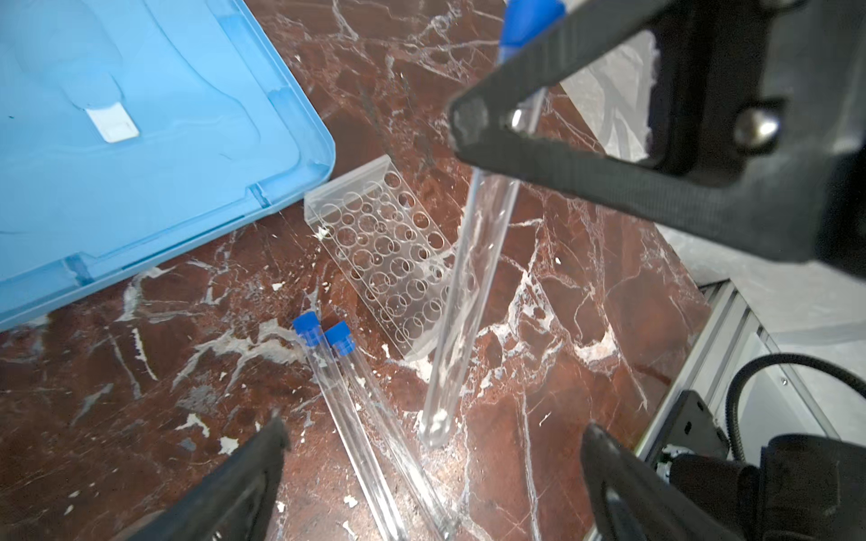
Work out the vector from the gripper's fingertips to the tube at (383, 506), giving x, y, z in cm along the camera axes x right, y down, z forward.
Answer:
(-3.1, 9.6, 10.7)
